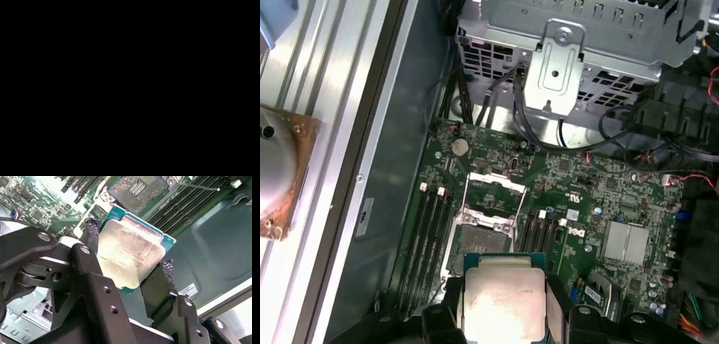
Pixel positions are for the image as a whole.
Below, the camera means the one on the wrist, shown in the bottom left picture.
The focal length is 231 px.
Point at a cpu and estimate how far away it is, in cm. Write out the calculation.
Location: (134, 262)
Edges: (99, 234), (154, 268)
Size in pixels = √((154 - 99)² + (268 - 234)²) = 65 px
Actual size ≈ 4.1 cm
Distance from the camera = focal length · actual size / size in pixels = 231 · 4.1 / 65 = 14.6 cm
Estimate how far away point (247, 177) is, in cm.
28.1
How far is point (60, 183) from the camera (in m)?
0.293
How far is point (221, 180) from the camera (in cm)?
28.2
